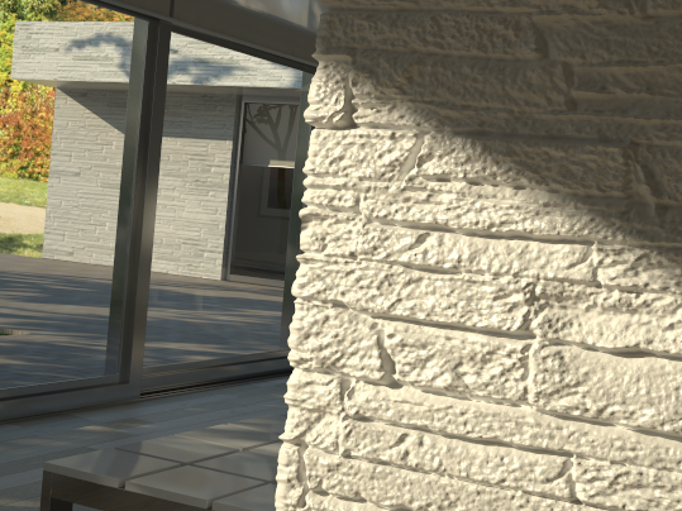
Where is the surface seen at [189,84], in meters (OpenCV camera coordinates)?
(-0.88, -1.00, 6.56)

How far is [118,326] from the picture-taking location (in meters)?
6.10

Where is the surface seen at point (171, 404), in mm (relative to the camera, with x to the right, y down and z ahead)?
(-923, 812, 6228)

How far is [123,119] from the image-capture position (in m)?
5.97

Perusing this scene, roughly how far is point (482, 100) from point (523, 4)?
10 cm

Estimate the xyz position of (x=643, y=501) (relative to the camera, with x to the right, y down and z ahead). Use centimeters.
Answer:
(27, 22, 98)

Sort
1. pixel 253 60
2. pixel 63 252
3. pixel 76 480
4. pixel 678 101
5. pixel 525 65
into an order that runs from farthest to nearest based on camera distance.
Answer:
pixel 253 60
pixel 63 252
pixel 76 480
pixel 525 65
pixel 678 101

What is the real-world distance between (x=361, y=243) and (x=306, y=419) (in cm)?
19

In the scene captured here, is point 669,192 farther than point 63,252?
No

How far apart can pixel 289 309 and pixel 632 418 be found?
6780 mm

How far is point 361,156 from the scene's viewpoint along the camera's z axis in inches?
44.2

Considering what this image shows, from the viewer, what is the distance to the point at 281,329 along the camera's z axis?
7.67 meters

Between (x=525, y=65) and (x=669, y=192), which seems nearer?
(x=669, y=192)

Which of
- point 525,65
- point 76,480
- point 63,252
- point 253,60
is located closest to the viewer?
point 525,65

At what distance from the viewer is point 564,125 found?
3.34 feet

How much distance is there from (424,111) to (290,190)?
653cm

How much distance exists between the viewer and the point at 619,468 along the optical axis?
0.99 m

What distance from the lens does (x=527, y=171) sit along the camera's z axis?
103 centimetres

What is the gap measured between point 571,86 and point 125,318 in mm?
5318

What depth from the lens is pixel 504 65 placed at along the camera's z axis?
3.45ft

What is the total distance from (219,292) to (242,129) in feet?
3.37

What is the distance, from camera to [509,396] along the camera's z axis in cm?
104
